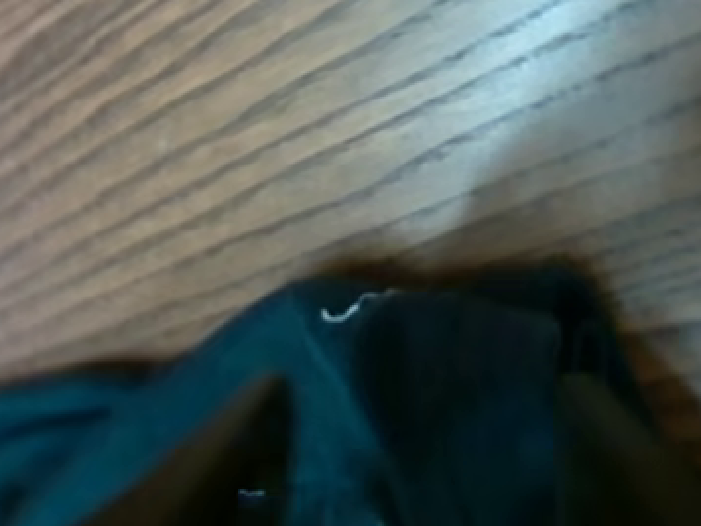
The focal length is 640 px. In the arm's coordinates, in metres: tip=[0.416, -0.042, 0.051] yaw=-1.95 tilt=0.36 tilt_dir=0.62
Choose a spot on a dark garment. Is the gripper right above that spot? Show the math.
Dark garment: at (420, 371)
Going straight down, the gripper lands at: (474, 307)
Error right in the picture: about -0.008 m
Error up in the picture: about -0.010 m
Picture right, in the arm's axes = (cos(yaw), sin(yaw)) = (cos(-1.95), sin(-1.95)) = (-0.370, -0.929)
Picture up, in the arm's axes = (-sin(yaw), cos(yaw)) = (0.929, -0.370)
Move = error right * picture right + error up * picture up = -0.008 * (-0.370, -0.929) + (-0.010) * (0.929, -0.370) = (-0.006, 0.011) m
New position = tip + move = (0.416, -0.042) + (-0.006, 0.011) = (0.410, -0.031) m
Length of the move = sqrt((-0.006)^2 + 0.011^2) = 0.013 m
Lined up (within 0.02 m)? 0.013 < 0.02, so yes
